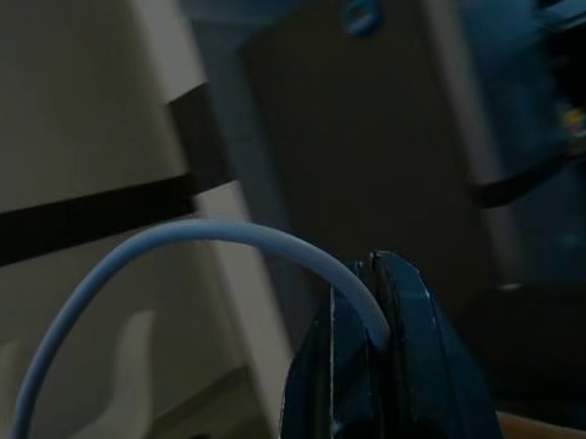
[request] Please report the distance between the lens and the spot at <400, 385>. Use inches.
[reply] 2.7 in
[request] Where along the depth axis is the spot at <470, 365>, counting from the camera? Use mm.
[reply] 73 mm
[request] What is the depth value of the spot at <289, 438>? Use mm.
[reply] 65 mm
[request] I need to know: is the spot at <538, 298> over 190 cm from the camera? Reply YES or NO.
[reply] NO
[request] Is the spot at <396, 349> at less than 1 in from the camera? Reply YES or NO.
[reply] NO
